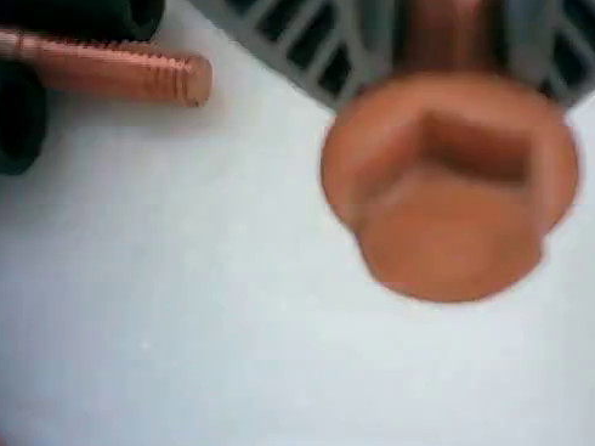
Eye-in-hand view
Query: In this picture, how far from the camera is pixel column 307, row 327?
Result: 0.213m
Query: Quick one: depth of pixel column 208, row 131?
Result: 0.189m
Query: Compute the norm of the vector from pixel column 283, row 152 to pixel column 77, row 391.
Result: 0.130m
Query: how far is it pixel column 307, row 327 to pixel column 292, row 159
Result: 0.067m
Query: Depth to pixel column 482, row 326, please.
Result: 0.212m
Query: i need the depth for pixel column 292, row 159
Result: 0.192m
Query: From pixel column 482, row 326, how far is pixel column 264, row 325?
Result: 0.085m
